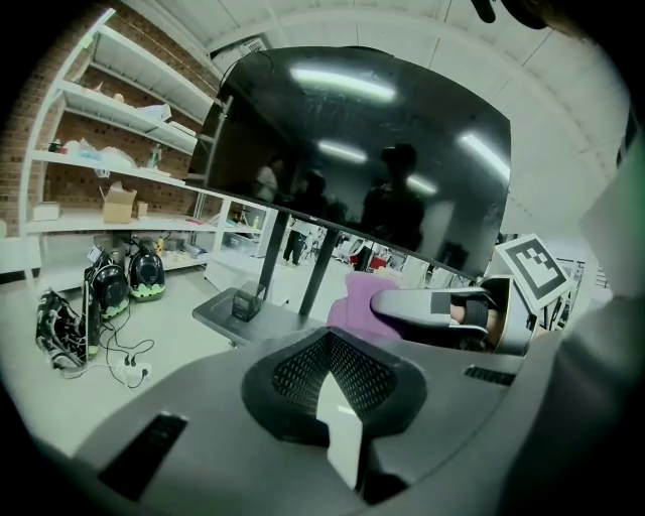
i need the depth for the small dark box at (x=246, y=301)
Around 44.7 cm

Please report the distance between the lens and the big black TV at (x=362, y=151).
Around 38.9 cm

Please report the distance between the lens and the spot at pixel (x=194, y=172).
Around 48.4 cm

